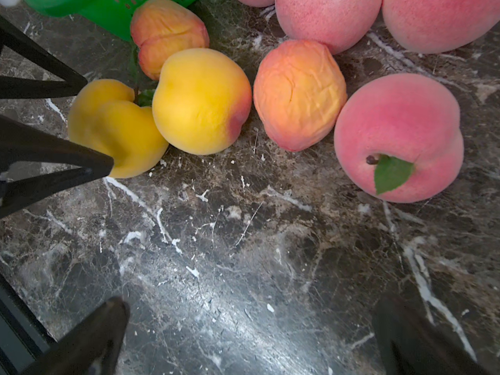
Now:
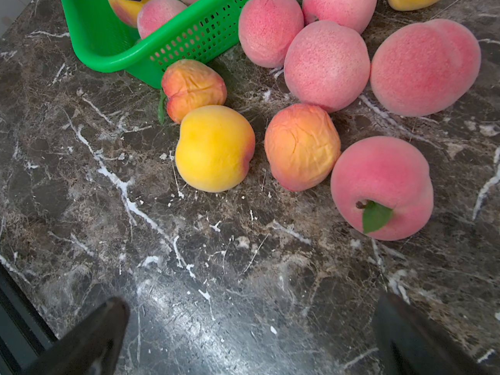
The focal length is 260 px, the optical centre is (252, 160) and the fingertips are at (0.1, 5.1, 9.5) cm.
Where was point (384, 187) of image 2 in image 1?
[403, 135]
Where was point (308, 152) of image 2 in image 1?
[308, 97]
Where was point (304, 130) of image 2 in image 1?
[301, 70]
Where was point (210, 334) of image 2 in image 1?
[200, 314]
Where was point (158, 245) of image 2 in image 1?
[140, 219]
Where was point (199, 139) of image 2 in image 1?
[178, 88]
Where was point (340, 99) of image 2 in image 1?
[345, 34]
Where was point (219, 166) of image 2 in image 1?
[204, 122]
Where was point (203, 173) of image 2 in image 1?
[185, 131]
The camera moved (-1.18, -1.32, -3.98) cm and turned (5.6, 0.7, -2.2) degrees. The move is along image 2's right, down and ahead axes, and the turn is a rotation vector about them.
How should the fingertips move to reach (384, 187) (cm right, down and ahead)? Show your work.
In image 1: (403, 135)
Lens distortion: small, but non-square pixels can throw off triangulation
Depth ≈ 18.5 cm
Right of the camera = (x − centre x) × depth / focal length = (384 − 252) × 18.5 / 260 = 9.4 cm
Down from the camera = (y − centre y) × depth / focal length = (187 − 160) × 18.5 / 260 = 1.9 cm
From the fingertips = (right, down, depth) − fingertips = (9.4, 1.9, 18.5) − (0.1, 5.1, 9.5) = (9.3, -3.2, 9.0) cm
Between the fingers? no
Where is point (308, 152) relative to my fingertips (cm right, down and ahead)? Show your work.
In image 1: (308, 97)
Lens distortion: small, but non-square pixels can throw off triangulation
Depth ≈ 21.6 cm
Right of the camera = (x − centre x) × depth / focal length = (308 − 252) × 21.6 / 260 = 4.7 cm
Down from the camera = (y − centre y) × depth / focal length = (152 − 160) × 21.6 / 260 = -0.7 cm
From the fingertips = (right, down, depth) − fingertips = (4.7, -0.7, 21.6) − (0.1, 5.1, 9.5) = (4.6, -5.8, 12.1) cm
Between the fingers? no
